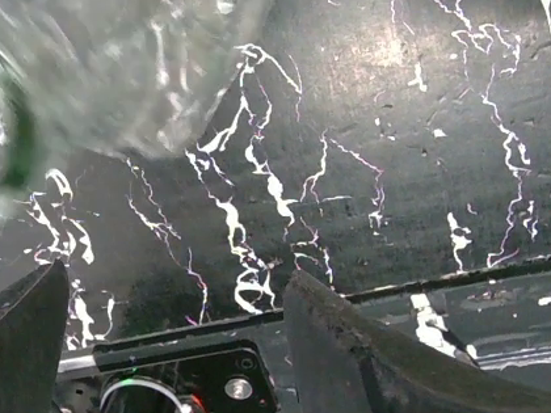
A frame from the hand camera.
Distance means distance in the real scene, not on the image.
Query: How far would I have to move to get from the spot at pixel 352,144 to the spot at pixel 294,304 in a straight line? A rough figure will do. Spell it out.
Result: Twenty-one centimetres.
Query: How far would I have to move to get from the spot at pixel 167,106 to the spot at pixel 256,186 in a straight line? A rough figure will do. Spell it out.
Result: Seven centimetres.
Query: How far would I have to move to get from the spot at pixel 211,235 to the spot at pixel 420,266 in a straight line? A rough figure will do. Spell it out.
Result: Thirteen centimetres.
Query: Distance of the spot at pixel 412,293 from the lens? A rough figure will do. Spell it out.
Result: Thirty-nine centimetres.
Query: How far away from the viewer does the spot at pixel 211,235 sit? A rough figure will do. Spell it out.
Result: Thirty-seven centimetres.
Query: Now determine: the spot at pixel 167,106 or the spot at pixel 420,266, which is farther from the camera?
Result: The spot at pixel 420,266.
